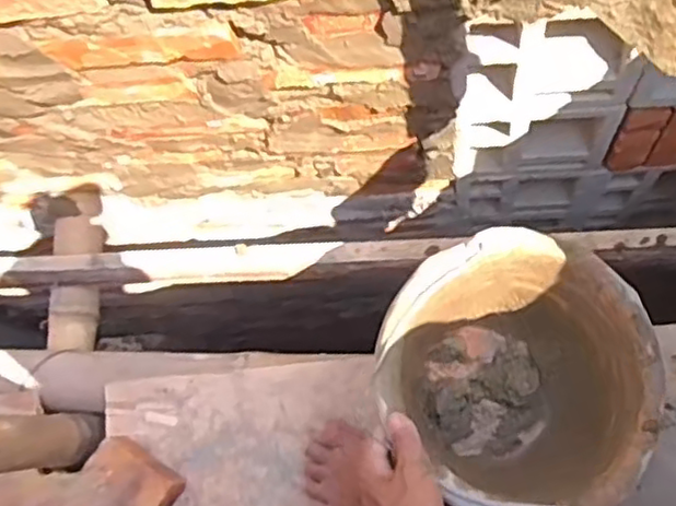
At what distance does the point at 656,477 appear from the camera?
0.738 m

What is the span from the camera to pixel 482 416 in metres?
0.763

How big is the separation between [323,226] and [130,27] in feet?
1.939

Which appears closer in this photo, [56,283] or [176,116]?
[176,116]

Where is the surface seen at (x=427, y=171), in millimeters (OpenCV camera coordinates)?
(121, -111, 961)

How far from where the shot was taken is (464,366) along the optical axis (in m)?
0.780

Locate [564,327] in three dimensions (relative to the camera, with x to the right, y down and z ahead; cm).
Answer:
(23.3, 7.6, 72.0)

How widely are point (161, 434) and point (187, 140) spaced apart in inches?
13.30

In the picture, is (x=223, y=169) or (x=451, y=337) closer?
(x=451, y=337)

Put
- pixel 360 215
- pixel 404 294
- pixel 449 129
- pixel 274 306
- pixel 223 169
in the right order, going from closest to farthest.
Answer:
1. pixel 404 294
2. pixel 449 129
3. pixel 223 169
4. pixel 360 215
5. pixel 274 306

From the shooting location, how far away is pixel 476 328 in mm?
786

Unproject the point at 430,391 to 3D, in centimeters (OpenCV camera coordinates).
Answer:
(9.9, 14.6, 75.9)

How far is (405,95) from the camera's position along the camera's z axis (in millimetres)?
746

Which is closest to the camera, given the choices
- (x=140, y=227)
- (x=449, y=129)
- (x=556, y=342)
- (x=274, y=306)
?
(x=556, y=342)

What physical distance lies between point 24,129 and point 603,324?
0.653m

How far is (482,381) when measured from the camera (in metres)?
0.770

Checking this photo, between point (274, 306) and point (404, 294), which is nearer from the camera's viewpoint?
point (404, 294)

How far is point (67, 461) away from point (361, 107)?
1.654ft

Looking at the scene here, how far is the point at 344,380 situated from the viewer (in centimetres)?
81.8

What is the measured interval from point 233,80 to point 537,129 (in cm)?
37.1

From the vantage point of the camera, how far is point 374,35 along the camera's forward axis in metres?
0.649

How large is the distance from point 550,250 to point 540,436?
0.222 metres

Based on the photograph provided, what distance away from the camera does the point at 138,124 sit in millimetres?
819
